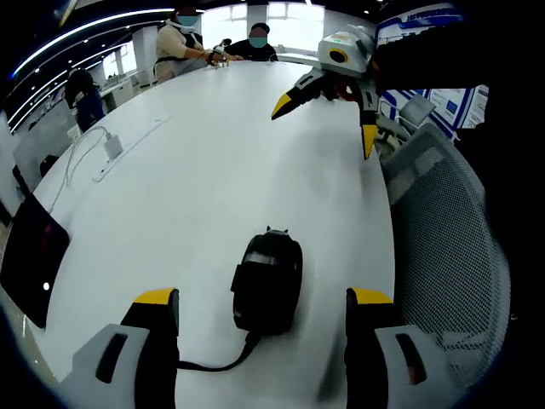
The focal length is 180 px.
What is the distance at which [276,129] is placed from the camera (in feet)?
1.29

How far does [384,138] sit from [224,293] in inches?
89.14

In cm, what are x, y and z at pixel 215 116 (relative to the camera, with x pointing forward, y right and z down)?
(43.4, -14.5, -25.0)

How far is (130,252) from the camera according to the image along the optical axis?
0.630 ft

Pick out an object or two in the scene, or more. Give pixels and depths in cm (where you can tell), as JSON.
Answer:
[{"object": "case", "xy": [266, 281], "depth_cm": 10.7}, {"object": "mesh chair", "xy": [443, 255]}]

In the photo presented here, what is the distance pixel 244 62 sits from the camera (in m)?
1.25

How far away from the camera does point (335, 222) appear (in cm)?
24.4

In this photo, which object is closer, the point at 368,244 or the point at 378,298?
the point at 378,298

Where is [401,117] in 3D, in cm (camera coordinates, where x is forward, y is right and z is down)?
(150.6, 157.0, -107.4)

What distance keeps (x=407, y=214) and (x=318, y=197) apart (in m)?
0.18

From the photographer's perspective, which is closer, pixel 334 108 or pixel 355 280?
pixel 355 280

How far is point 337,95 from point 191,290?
1.177 ft

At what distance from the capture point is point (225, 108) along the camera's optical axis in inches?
18.42

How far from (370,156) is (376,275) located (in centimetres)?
27.9

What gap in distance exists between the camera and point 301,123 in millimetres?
423

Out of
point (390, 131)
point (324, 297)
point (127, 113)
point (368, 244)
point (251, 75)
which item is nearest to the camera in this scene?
point (324, 297)

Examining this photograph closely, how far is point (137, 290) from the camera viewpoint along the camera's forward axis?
16.3 cm

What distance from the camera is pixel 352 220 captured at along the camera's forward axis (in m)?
0.25
